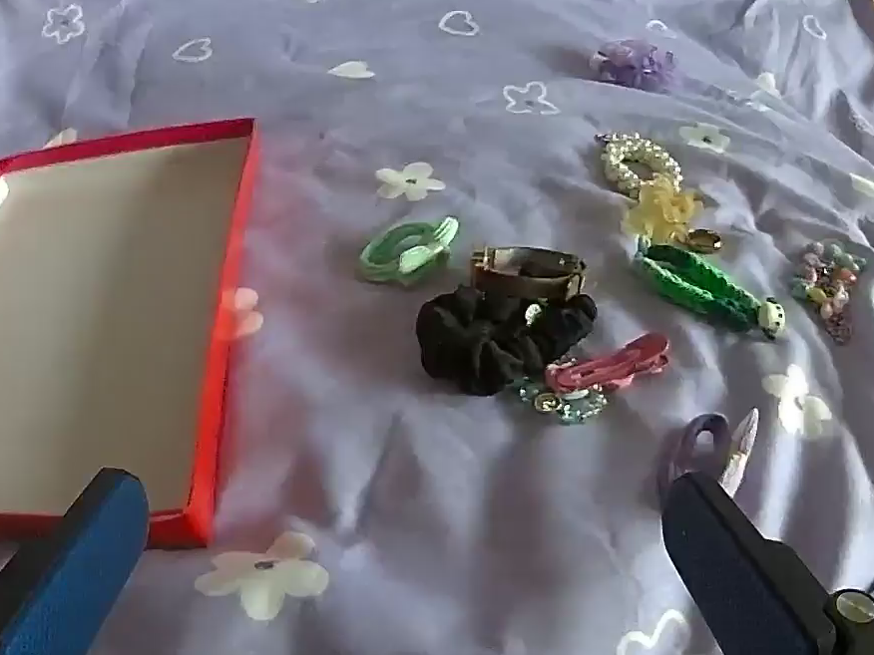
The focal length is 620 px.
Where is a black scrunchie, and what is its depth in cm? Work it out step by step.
Position in the image: (481, 343)
Edges: (417, 336), (570, 348)
Apparent size = √((570 − 417)² + (348 − 336)²) = 153 px
Real size ≈ 6.8 cm
Depth = focal length × real size / apparent size = 620 × 6.8 / 153 = 27.6 cm
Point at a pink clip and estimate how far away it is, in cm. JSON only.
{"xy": [647, 352], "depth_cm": 25.9}
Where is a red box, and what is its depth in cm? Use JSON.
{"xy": [54, 339], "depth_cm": 28.5}
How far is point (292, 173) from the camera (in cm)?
38.6
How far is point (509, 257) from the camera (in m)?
0.308
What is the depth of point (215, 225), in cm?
34.8
